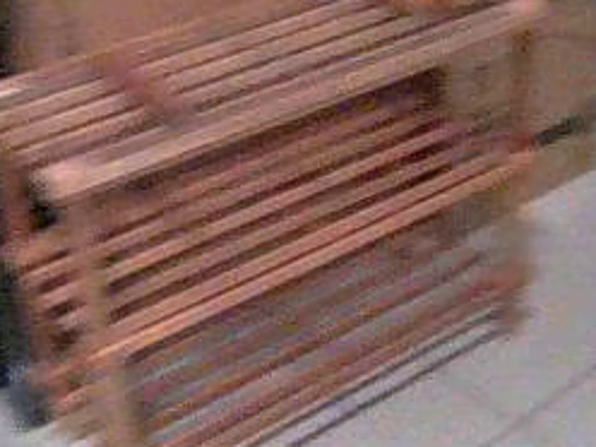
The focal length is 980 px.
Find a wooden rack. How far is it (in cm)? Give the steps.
Position in the image: (234, 188)
Edges: (28, 323), (522, 172)
Size in the image = sqrt((522 - 28)^2 + (323 - 172)^2) = 517 px
Physical size: about 56.0 cm
Distance from the camera = focal length * physical size / size in the image = 980 * 56.0 / 517 = 106.2 cm
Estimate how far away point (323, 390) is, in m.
1.050
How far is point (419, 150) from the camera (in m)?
1.155
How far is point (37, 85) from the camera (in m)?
0.956
